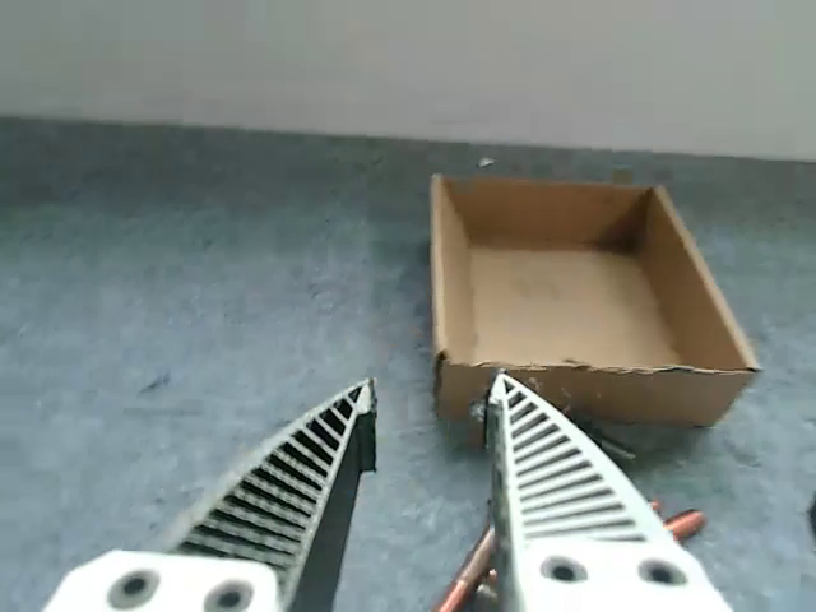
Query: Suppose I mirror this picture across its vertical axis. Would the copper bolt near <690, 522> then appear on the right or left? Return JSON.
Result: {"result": "left"}
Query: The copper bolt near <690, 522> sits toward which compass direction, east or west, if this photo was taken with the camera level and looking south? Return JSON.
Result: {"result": "west"}
